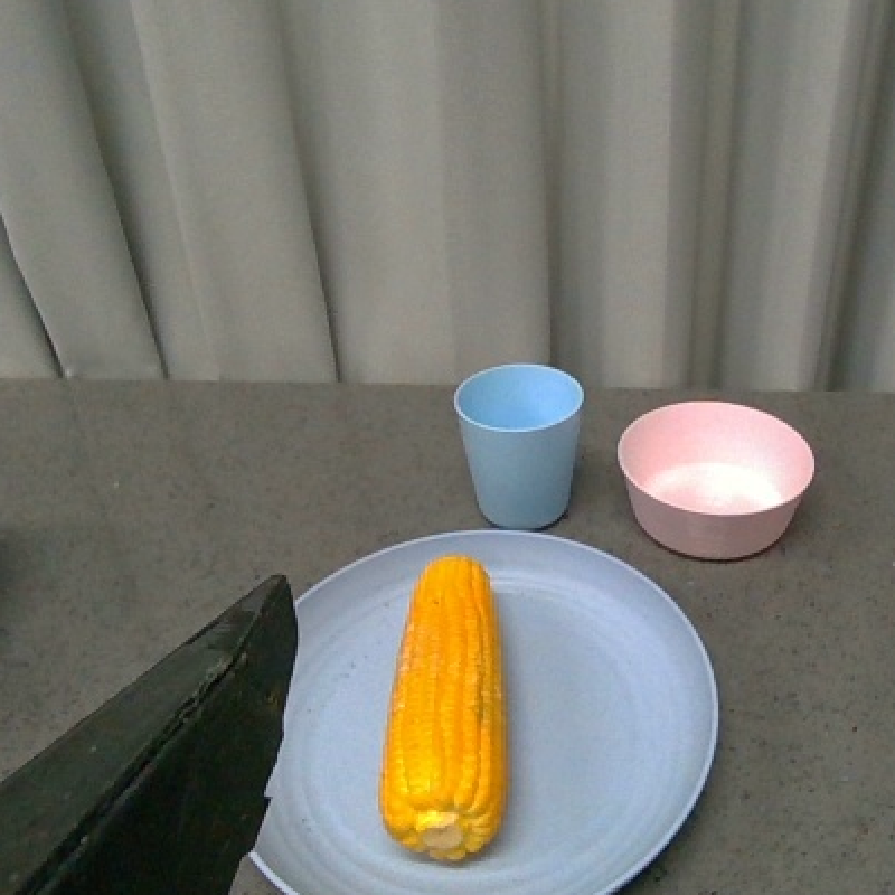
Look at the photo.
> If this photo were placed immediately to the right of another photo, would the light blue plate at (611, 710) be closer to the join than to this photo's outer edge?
No
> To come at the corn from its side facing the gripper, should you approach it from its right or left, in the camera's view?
Right
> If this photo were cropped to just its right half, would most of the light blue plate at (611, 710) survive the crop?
Yes
